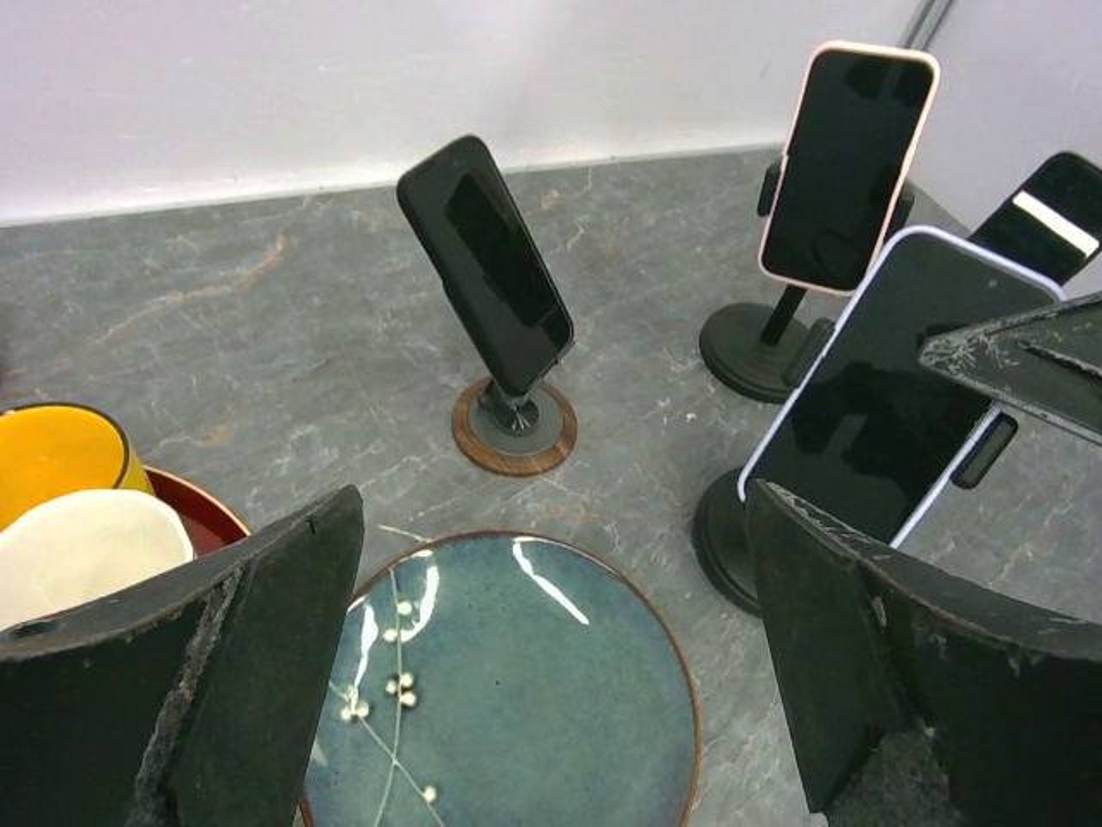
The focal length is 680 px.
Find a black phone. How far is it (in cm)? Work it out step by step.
Position in the image: (457, 202)
Edge pixels: (433, 156), (545, 371)
Apparent span = sqrt((545 - 433)^2 + (371 - 156)^2) = 242 px
Physical span ≈ 14.8 cm
Distance = focal length * physical span / apparent span = 680 * 14.8 / 242 = 41.6 cm
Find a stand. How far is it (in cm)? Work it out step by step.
Position in the image: (513, 438)
Edge pixels: (451, 424), (575, 432)
Apparent span = sqrt((575 - 451)^2 + (432 - 424)^2) = 124 px
Physical span ≈ 9.1 cm
Distance = focal length * physical span / apparent span = 680 * 9.1 / 124 = 49.9 cm
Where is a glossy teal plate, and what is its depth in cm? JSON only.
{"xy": [510, 688], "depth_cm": 38.1}
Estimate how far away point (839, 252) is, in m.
0.45
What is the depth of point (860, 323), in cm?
30.1
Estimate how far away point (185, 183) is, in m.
0.61
